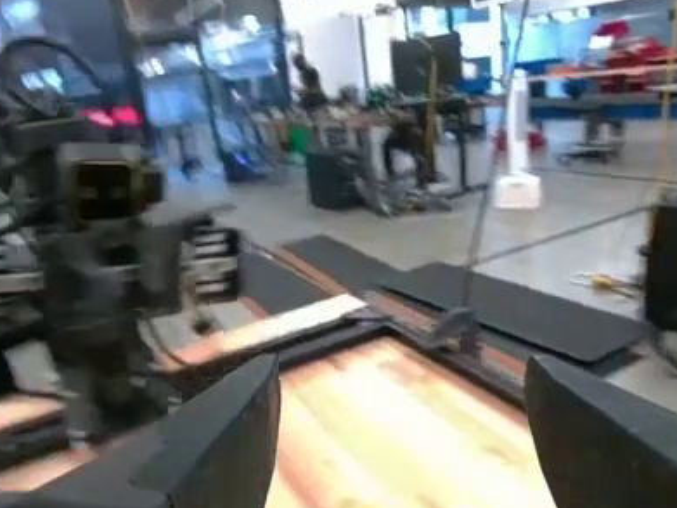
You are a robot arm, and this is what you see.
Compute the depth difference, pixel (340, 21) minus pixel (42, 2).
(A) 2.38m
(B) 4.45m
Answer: (B)
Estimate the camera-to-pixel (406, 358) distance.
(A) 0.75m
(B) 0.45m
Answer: (A)
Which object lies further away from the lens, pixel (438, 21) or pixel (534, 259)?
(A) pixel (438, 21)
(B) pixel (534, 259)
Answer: (A)
